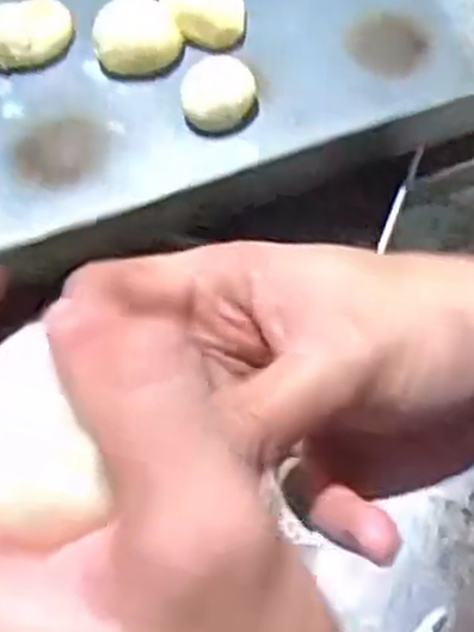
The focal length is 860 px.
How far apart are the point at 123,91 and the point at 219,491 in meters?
0.531

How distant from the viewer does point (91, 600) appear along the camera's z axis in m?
0.161

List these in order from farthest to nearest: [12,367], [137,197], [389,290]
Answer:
[137,197] > [389,290] > [12,367]

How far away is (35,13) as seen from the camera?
636mm

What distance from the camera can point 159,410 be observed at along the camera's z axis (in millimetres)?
152

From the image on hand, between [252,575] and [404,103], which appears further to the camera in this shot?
[404,103]

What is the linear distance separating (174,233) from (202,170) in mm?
86

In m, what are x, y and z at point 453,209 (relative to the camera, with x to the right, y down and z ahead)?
(0.206, -0.101, 0.802)

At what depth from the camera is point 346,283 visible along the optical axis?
23.8 centimetres

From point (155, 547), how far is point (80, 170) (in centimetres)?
50.7

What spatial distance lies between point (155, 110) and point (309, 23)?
153 mm

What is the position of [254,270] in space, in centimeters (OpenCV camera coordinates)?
(0.5, -1.4, 25.7)

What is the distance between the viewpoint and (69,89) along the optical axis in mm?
634

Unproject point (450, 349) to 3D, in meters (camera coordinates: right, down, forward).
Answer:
(0.060, 0.009, 0.240)

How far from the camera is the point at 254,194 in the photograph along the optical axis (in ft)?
1.862

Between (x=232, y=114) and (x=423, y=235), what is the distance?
279mm

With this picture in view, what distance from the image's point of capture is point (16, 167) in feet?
2.068

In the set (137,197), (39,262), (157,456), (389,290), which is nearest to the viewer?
(157,456)

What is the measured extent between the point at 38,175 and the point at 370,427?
1.471ft

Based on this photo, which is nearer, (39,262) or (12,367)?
(12,367)

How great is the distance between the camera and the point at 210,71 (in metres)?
0.611

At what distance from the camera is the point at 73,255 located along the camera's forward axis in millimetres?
552
